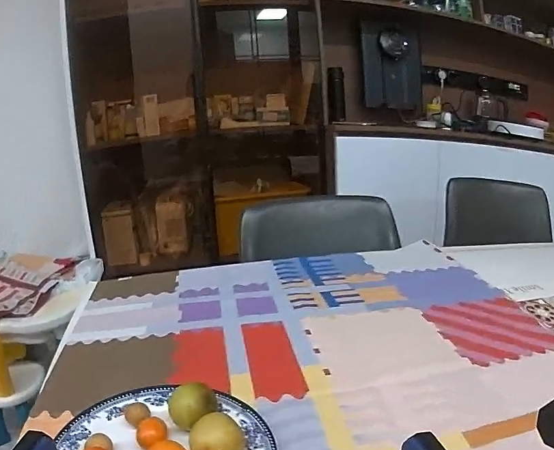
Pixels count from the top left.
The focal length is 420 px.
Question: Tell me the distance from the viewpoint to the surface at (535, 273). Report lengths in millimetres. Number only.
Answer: 783

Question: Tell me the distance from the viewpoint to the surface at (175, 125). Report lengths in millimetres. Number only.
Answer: 1417

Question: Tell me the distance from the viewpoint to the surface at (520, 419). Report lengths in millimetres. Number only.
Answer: 366

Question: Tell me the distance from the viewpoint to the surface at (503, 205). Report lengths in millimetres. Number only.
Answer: 1103

